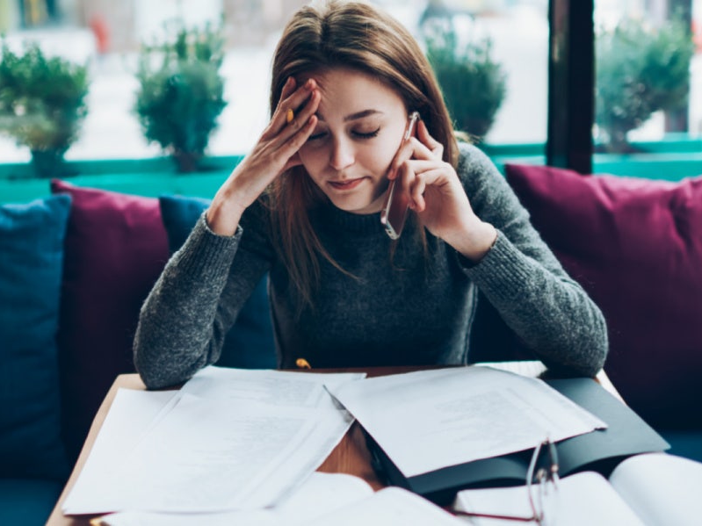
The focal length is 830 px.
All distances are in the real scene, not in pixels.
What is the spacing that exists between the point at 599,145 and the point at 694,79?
0.97ft

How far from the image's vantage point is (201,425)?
1.00m

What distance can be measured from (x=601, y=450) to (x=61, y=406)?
1.09m

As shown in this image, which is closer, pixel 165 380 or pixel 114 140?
pixel 165 380

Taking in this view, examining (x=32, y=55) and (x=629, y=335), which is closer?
(x=629, y=335)

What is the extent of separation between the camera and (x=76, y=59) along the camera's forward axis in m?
2.09

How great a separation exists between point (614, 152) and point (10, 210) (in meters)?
1.52

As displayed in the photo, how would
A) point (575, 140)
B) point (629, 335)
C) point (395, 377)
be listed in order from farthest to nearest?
point (575, 140)
point (629, 335)
point (395, 377)

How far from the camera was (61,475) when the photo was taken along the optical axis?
5.14 ft

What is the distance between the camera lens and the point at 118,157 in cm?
219

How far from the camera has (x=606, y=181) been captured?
171 centimetres

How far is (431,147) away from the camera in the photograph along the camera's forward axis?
1.30m

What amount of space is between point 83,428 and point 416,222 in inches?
30.5

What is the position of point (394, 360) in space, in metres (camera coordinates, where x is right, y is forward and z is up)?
(0.07, 1.42, -0.17)

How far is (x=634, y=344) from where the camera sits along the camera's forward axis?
5.21 ft

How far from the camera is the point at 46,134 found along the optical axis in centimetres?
213

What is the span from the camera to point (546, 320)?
118cm

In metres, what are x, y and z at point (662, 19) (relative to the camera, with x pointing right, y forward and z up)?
(0.80, 2.16, 0.63)

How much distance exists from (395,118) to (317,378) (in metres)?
0.41

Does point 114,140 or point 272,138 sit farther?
point 114,140

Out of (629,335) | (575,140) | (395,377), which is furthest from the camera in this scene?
(575,140)

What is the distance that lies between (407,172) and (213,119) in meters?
1.06

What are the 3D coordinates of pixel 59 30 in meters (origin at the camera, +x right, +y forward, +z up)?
(-0.74, 2.06, 0.59)
